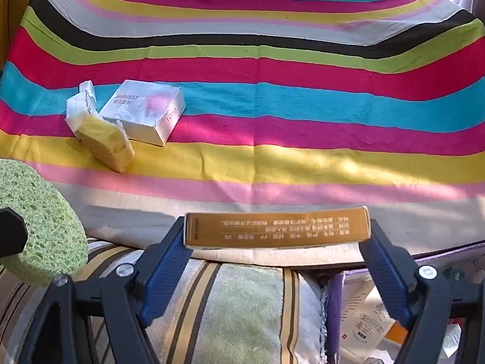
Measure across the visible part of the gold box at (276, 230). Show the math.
Actual size ≈ 1.5 cm
Edge pixels: (276, 212), (277, 249)
Size in the image = √((277 − 276)² + (249 − 212)²) = 37 px
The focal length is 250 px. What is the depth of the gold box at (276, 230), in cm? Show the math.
Depth = focal length × actual size ÷ size in the image = 250 × 1.5 ÷ 37 = 10.1 cm
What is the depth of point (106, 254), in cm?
15.4
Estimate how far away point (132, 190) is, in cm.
22.0
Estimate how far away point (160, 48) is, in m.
0.38
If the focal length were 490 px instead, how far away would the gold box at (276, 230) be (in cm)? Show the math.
Depth = focal length × actual size ÷ size in the image = 490 × 1.5 ÷ 37 = 19.9 cm
